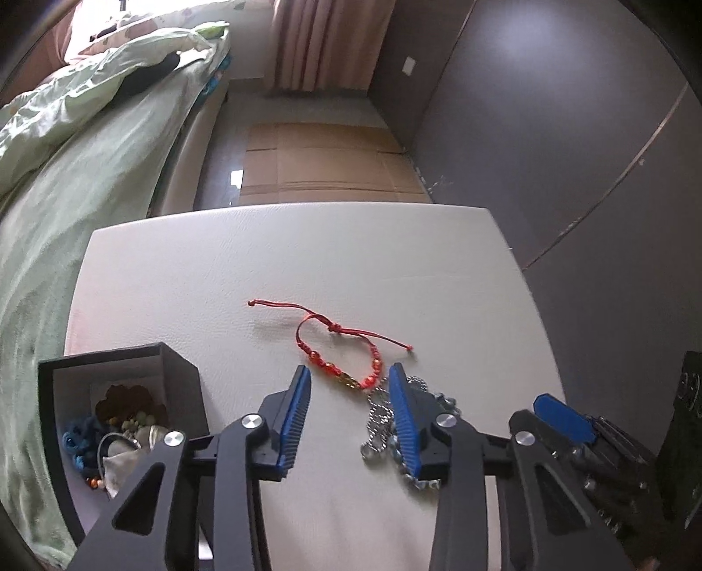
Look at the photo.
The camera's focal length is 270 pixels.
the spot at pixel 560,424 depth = 13.8 centimetres
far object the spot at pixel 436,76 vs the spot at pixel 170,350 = the spot at pixel 436,76
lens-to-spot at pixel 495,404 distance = 18.5 centimetres
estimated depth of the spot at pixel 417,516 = 13.8 centimetres
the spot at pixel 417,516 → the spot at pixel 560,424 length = 12.3 centimetres
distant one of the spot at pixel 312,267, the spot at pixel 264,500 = the spot at pixel 312,267
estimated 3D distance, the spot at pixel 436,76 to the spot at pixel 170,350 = 116.1 centimetres
